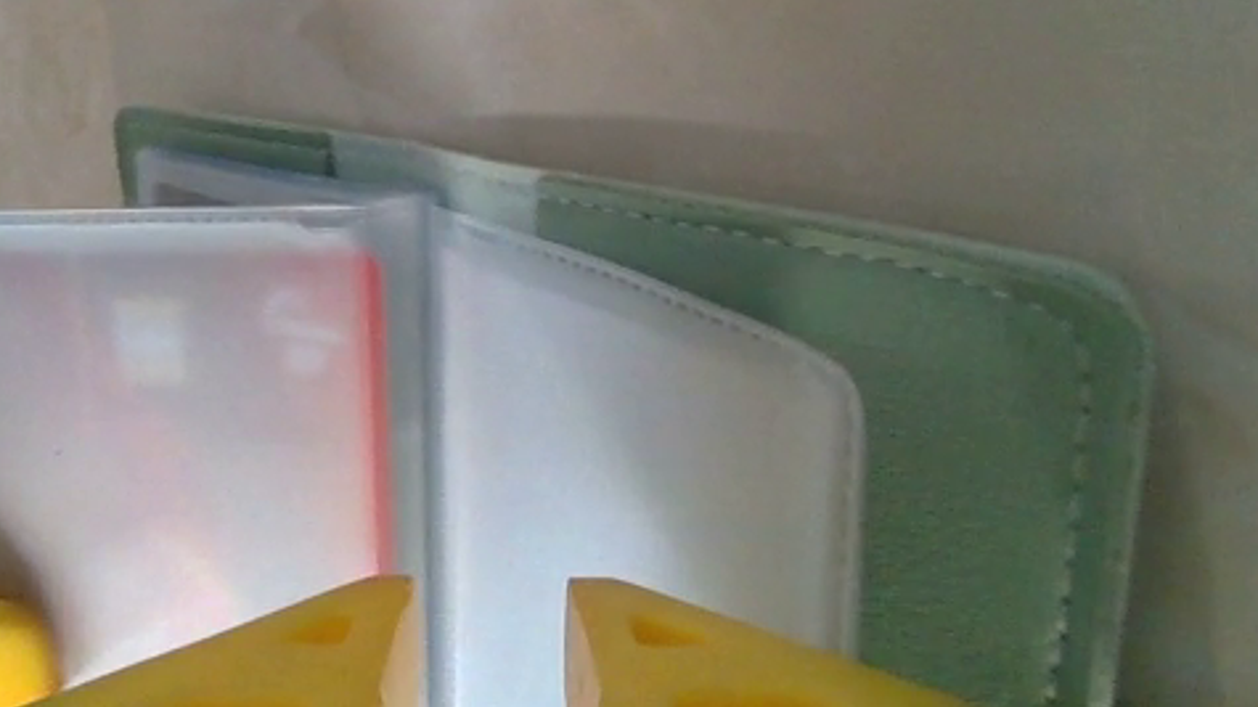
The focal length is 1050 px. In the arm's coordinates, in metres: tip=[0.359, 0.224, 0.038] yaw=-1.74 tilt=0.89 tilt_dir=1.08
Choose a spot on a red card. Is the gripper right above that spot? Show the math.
Red card: pixel (170, 411)
Where the gripper would land: (650, 552)
Error right in the image ≈ -0.049 m
Error up in the image ≈ 0.008 m
Image right, in the arm's axes = (cos(yaw), sin(yaw)) = (cos(-1.74), sin(-1.74)) = (-0.168, -0.986)
Image up, in the arm's axes = (-sin(yaw), cos(yaw)) = (0.986, -0.168)
Move = error right × image right + error up × image up = -0.049 × (-0.168, -0.986) + 0.008 × (0.986, -0.168) = (0.016, 0.047) m
Target = tip + move = (0.359, 0.224) + (0.016, 0.047) = (0.375, 0.271) m
Length of the move = √(0.016² + 0.047²) = 0.050 m
Lined up (within 0.02 m)? 0.050 ≥ 0.02, so no
